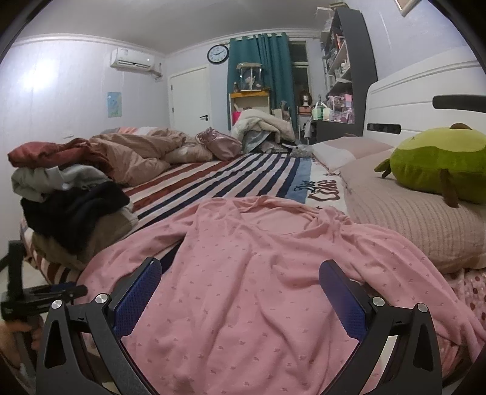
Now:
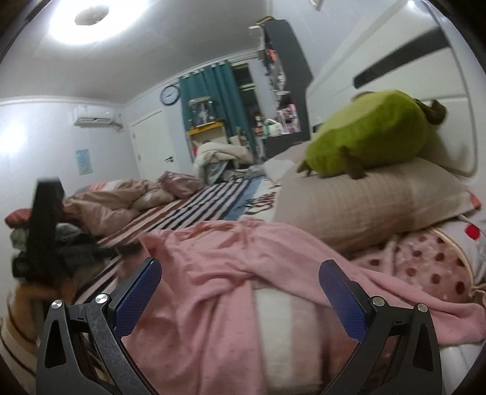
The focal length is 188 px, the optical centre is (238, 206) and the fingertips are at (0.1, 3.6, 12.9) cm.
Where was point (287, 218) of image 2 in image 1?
[393, 225]
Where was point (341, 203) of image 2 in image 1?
[443, 227]
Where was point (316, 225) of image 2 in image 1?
[425, 244]
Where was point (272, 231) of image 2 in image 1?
[380, 236]
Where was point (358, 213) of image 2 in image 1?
[452, 241]
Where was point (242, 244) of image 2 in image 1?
[330, 239]
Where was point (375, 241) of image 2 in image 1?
[452, 270]
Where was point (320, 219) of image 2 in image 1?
[428, 238]
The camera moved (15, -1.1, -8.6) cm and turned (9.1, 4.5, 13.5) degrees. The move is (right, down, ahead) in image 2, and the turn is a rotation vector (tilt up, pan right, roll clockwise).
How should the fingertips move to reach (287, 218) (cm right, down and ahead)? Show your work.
Same point in image 1: (393, 225)
Lens distortion: too large to triangulate
Depth by eye ≈ 31.6 cm
Right of the camera ≈ 8.4 cm
Down from the camera ≈ 2.2 cm
Offset = (right, down, depth) − fingertips = (8.4, 2.2, 31.6) − (0.1, 3.6, 12.9) = (8.3, -1.4, 18.7) cm
Between the fingers? no
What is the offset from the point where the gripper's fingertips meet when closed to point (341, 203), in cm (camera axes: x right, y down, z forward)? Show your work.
Same point in image 1: (443, 227)
Lens distortion: too large to triangulate
Depth by eye ≈ 26.6 cm
Right of the camera ≈ 16.5 cm
Down from the camera ≈ -0.5 cm
Offset = (right, down, depth) − fingertips = (16.5, -0.5, 26.6) − (0.1, 3.6, 12.9) = (16.4, -4.1, 13.7) cm
Between the fingers? no
